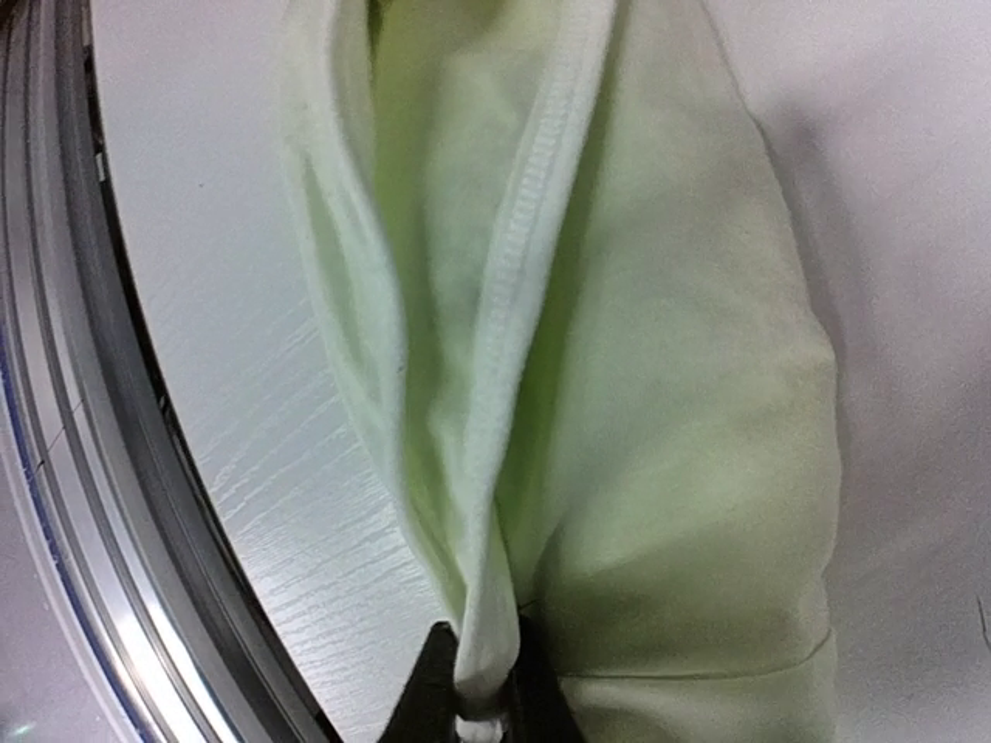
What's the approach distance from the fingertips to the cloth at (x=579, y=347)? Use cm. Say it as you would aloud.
two centimetres
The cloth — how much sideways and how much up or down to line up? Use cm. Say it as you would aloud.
two centimetres right, five centimetres up
